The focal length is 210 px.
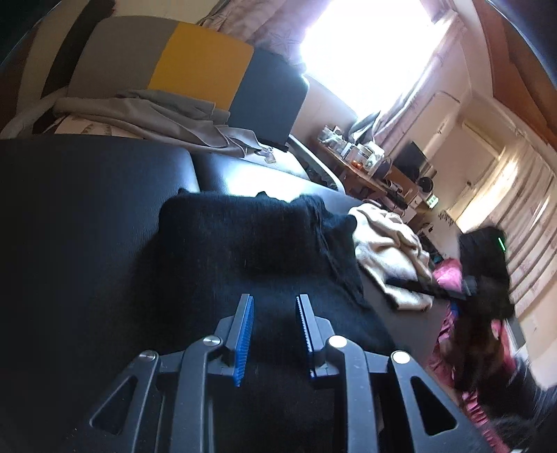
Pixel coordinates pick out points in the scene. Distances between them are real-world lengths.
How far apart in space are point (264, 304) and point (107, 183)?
0.257 metres

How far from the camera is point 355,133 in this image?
148.2cm

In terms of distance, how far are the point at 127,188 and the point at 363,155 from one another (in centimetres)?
156.3

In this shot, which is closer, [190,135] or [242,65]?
[190,135]

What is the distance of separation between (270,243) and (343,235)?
0.102m

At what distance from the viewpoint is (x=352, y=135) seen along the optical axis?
1.484 m

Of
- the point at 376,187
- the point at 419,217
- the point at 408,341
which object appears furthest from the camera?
the point at 419,217

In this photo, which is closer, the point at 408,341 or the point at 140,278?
the point at 140,278

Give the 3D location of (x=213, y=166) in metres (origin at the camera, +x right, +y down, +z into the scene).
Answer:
(-0.116, -0.146, 0.380)

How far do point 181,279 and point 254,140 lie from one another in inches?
31.29

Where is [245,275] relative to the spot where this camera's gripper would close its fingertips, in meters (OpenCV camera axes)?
(-0.021, -0.010, 0.029)

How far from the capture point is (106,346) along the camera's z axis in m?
0.108

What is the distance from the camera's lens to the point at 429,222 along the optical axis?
2.428 m

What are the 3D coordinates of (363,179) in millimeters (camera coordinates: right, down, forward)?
(555, -387, 1213)

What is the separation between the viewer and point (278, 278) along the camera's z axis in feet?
0.565

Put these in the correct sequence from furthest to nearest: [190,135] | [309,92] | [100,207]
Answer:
[309,92] > [190,135] > [100,207]

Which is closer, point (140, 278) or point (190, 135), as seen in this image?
point (140, 278)

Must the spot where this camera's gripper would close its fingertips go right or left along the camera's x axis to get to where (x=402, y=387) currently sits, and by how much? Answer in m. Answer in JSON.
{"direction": "right", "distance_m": 0.043}

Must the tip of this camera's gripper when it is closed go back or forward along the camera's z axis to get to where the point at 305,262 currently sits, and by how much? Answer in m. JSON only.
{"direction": "forward", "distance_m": 0.058}

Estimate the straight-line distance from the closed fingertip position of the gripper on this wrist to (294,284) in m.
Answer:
0.045

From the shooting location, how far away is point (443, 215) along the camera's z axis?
89.95 inches

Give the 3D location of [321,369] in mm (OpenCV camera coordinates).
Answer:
(18, 48, 70)

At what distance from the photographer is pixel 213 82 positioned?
68.3 cm

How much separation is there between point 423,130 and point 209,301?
2.889 m

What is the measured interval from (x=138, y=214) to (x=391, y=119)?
1.879m

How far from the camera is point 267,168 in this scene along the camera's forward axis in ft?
1.665

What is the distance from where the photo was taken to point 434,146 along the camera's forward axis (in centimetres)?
215.3
